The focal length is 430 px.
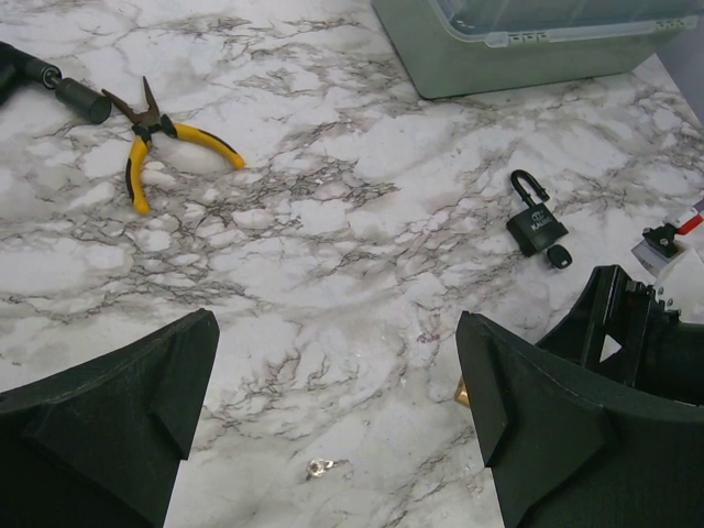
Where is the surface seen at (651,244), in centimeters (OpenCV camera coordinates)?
(24.2, -2.0, 34.8)

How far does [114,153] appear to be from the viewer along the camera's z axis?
418 mm

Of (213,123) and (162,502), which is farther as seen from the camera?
(213,123)

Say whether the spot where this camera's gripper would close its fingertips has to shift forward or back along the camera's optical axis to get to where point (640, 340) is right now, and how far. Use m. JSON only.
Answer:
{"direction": "forward", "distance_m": 0.146}

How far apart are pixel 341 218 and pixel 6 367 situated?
12.34 inches

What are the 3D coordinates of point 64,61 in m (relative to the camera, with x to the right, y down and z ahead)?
(-0.302, -0.216, 0.442)

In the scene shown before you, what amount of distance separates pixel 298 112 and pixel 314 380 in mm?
298

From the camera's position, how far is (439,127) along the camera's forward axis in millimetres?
536

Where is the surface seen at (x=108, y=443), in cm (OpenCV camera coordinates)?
(-5.0, 3.5, 8.7)

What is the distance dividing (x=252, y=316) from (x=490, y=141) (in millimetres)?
370

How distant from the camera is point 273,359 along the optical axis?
1.263 ft

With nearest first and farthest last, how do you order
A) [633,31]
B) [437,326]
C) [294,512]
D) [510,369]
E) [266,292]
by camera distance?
[510,369]
[294,512]
[266,292]
[437,326]
[633,31]

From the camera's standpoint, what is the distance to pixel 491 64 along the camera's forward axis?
50.4 centimetres

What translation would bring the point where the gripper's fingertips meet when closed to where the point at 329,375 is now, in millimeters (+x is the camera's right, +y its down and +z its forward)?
(-17, 78, 243)

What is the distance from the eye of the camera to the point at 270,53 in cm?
51.3

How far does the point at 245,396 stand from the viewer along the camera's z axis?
1.207 feet

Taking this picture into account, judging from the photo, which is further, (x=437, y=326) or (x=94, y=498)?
(x=437, y=326)

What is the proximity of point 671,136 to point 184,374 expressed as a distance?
0.78 meters

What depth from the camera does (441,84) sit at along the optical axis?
0.52m

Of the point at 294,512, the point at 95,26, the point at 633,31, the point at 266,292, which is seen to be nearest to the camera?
the point at 294,512

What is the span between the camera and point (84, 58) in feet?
1.47

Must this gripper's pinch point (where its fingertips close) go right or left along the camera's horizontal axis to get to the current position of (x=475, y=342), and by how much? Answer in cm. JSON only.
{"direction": "right", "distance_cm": 4.4}

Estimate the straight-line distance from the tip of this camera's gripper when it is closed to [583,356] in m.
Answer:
0.23

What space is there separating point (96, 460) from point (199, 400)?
0.182ft

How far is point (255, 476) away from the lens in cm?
34.8

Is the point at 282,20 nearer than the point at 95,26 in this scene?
No
